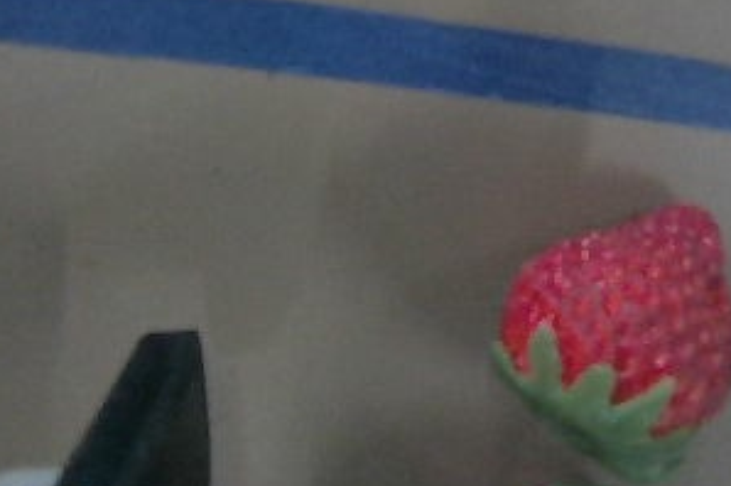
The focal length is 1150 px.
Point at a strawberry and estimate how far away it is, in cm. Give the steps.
Location: (616, 347)
Edge pixels: (586, 233), (666, 473)
Size in pixels = √((666 - 586)² + (473 - 233)²) = 253 px
True size ≈ 3.2 cm
Depth = focal length · true size / size in pixels = 1150 · 3.2 / 253 = 14.5 cm
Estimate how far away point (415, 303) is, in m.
0.16
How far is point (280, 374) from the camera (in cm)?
16.1
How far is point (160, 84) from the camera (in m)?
0.14
